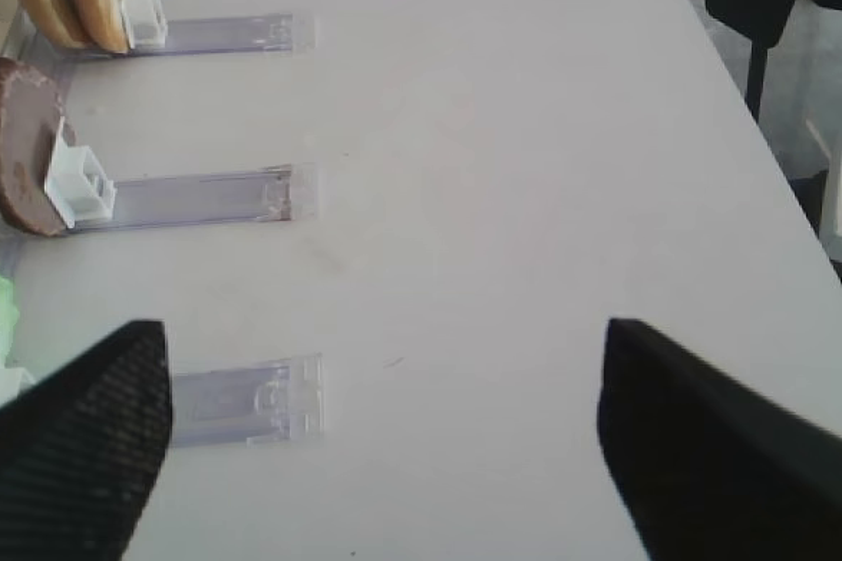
Is the patty leftward or rightward of the gripper? Answer in JSON. Answer: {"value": "left"}
If the end effector travels 20 in straight along where it's pointed, does it stop short of the patty? Answer in JSON. Answer: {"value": false}
